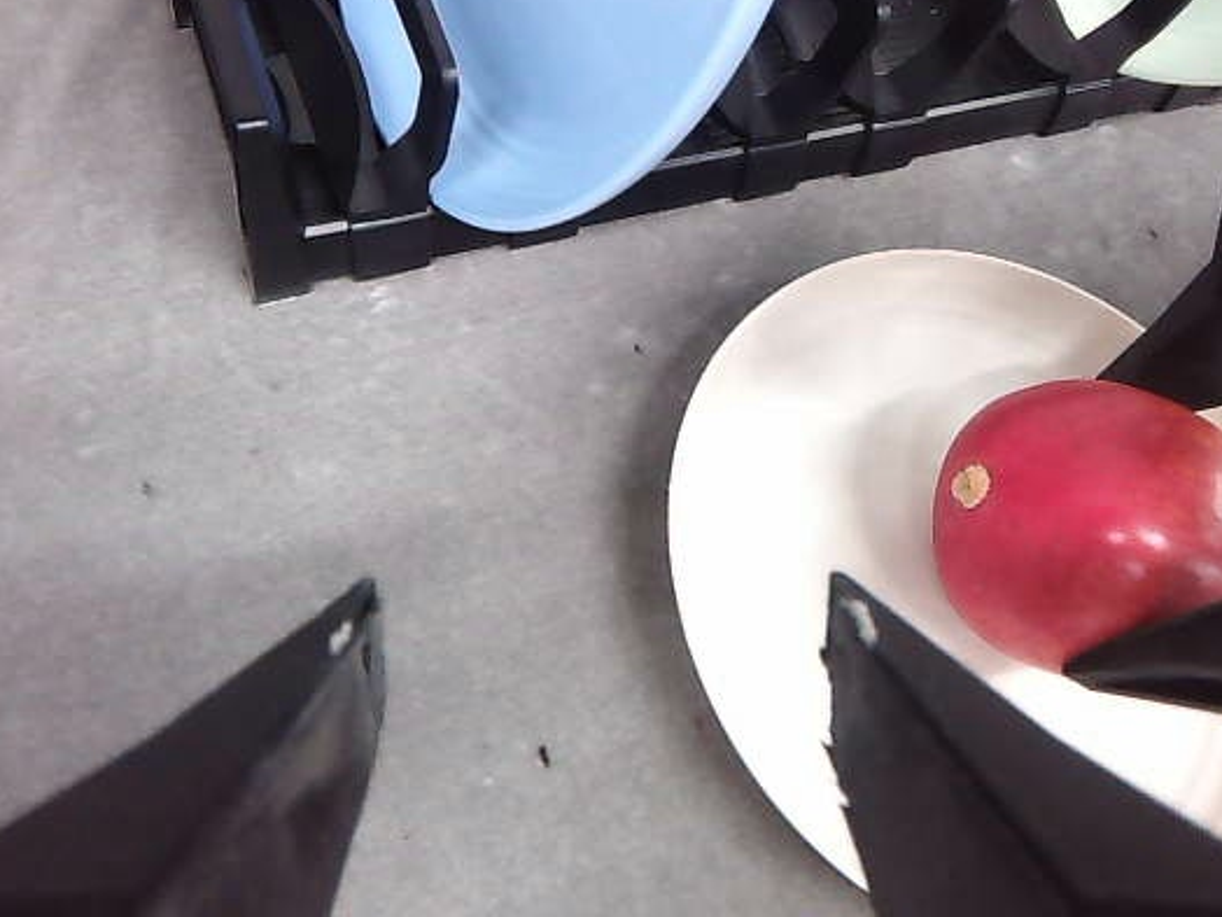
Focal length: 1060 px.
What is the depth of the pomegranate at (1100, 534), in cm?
27.4
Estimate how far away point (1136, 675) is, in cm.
24.0
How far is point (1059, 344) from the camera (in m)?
0.36
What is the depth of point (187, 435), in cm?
29.3
